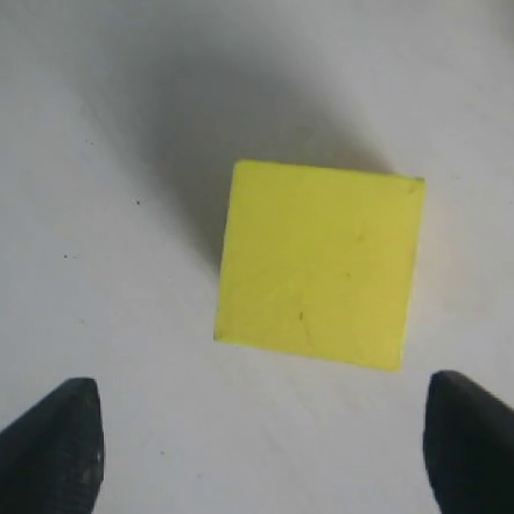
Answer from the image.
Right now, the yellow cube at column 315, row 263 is 7 centimeters from the gripper tips.
